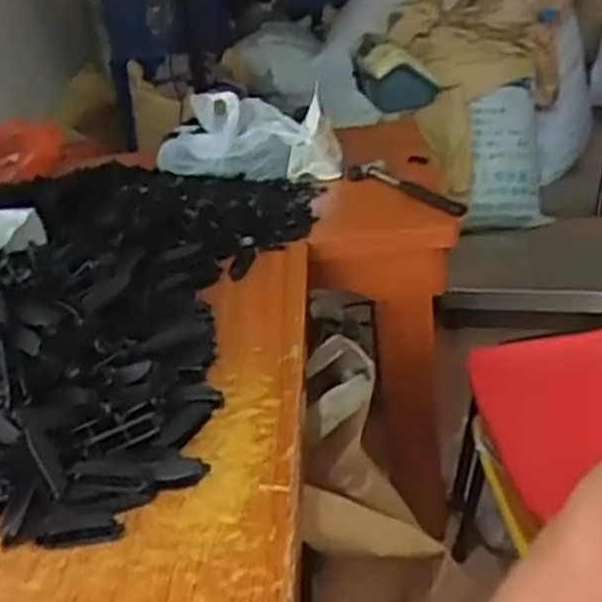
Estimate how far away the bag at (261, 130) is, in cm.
122.2
